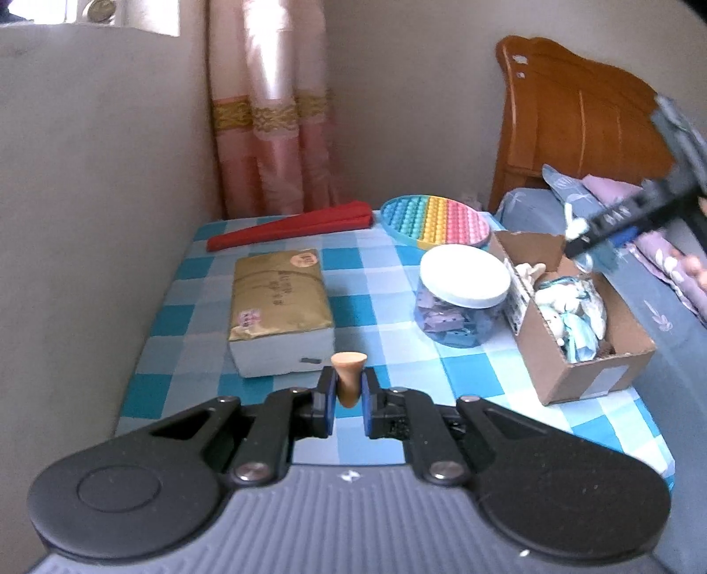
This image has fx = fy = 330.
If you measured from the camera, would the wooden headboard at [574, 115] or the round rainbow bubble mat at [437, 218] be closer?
The round rainbow bubble mat is in front.
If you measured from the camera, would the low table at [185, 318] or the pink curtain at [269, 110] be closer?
The low table is in front.
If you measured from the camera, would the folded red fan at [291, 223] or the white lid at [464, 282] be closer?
The white lid is in front.
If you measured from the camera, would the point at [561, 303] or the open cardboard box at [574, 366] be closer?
The open cardboard box at [574, 366] is in front.
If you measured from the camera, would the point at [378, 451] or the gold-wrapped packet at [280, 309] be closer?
The point at [378, 451] is in front.
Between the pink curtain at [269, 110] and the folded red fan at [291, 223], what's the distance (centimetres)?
The distance is about 21.8 centimetres.
